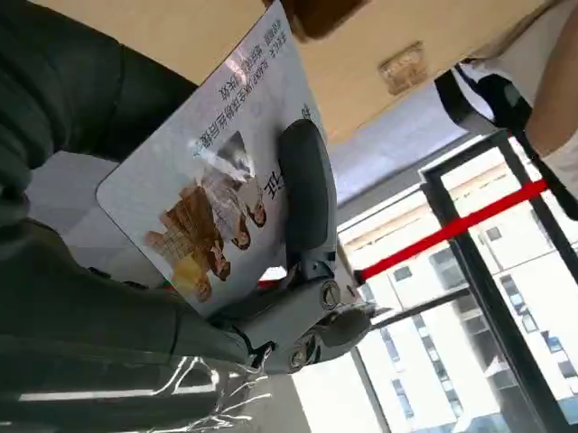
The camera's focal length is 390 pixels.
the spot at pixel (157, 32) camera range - 13 inches
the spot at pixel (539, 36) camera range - 23 inches
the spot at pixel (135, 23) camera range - 12 inches
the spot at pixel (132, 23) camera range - 12 inches
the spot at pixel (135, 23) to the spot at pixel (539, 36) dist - 23 inches
